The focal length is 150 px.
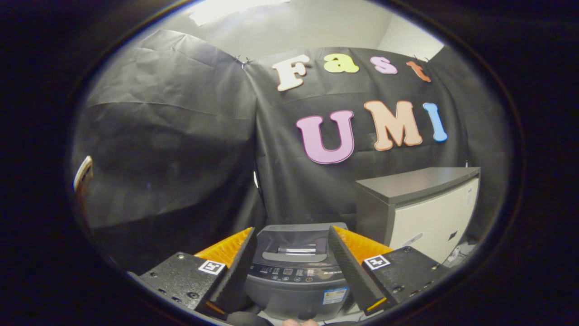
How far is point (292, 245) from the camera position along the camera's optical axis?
18.32 inches

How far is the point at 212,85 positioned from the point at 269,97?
0.276 meters

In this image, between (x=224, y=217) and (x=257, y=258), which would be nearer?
(x=257, y=258)

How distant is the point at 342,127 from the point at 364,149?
0.137m

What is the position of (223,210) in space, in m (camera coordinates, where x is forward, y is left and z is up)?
(0.495, 0.263, -0.178)

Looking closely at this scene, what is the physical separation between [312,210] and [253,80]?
0.774 metres

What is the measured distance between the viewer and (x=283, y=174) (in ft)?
2.057

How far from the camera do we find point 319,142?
1.932 feet

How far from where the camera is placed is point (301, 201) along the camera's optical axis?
61.9cm

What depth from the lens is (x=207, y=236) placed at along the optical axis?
400 mm

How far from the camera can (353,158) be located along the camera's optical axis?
0.561 metres

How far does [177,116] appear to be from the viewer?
31.5 centimetres

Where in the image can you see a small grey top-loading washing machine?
[296,271]

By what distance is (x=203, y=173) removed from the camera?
0.415 meters

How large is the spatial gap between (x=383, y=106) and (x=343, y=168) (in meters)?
0.364

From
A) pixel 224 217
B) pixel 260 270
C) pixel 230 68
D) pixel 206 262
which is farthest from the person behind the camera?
pixel 230 68

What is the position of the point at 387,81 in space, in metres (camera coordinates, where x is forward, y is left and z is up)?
(0.496, -0.466, 0.497)

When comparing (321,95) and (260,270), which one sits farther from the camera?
(321,95)
